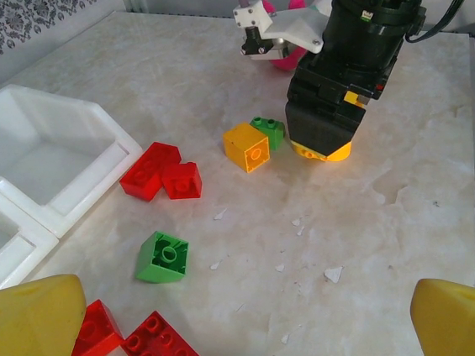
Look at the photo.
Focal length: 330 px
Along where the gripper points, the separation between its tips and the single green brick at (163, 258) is 140 mm.
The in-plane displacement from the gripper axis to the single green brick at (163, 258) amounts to 67 mm left and 106 mm down.
